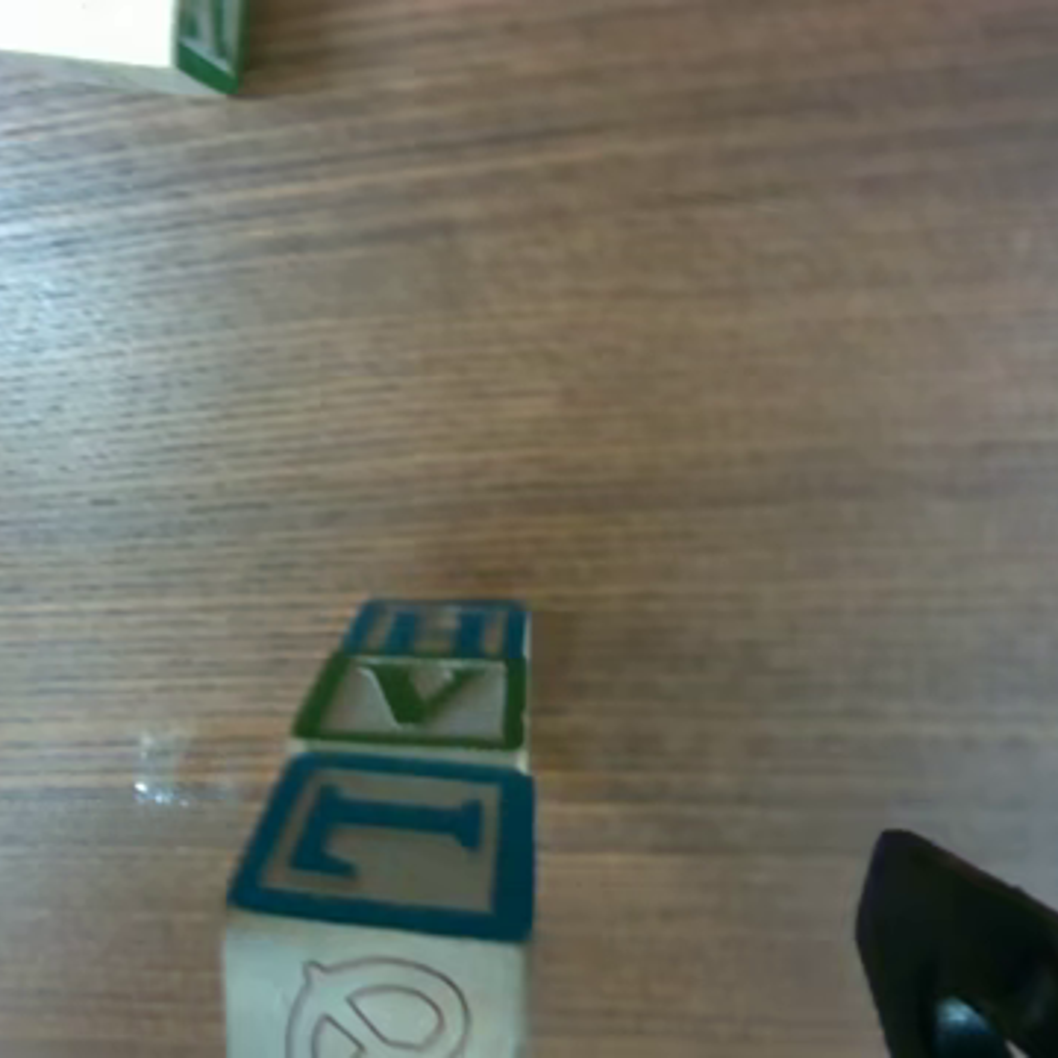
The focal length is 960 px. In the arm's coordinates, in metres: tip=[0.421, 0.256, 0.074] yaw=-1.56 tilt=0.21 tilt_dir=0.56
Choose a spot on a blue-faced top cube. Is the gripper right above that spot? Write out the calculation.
Blue-faced top cube: at (404, 627)
Where the gripper would land: (403, 875)
Error right in the picture ≈ -0.007 m
Error up in the picture ≈ 0.003 m
Picture right, in the arm's axes = (cos(yaw), sin(yaw)) = (cos(-1.56), sin(-1.56)) = (0.011, -1.000)
Picture up, in the arm's axes = (-sin(yaw), cos(yaw)) = (1.000, 0.011)
Move = error right × picture right + error up × picture up = -0.007 × (0.011, -1.000) + 0.003 × (1.000, 0.011) = (0.003, 0.007) m
Goal = tip + move = (0.421, 0.256) + (0.003, 0.007) = (0.424, 0.263) m
Length of the move = √(0.003² + 0.007²) = 0.008 m
Lined up (within 0.02 m)? 0.008 < 0.02, so yes
